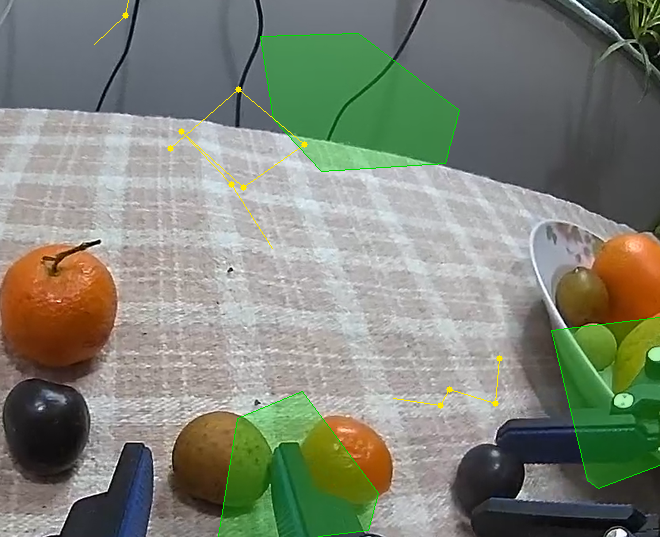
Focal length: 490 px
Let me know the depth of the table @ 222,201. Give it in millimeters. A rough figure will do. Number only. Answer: 220
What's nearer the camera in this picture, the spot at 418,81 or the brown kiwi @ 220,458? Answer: brown kiwi @ 220,458
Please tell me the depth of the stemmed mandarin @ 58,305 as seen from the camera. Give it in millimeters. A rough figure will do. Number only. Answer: 118
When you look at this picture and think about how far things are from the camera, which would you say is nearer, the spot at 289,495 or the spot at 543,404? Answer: spot at 289,495
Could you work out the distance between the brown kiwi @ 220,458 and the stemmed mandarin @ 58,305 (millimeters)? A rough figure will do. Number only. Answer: 61
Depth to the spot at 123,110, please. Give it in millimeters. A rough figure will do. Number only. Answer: 432
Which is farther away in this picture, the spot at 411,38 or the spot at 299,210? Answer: spot at 411,38
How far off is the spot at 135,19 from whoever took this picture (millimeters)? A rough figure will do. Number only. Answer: 374
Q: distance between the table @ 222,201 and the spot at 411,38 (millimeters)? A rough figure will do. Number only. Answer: 357
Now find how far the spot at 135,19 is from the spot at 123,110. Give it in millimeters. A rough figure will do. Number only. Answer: 97
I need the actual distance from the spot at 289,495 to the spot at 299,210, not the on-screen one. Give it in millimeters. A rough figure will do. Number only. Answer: 166
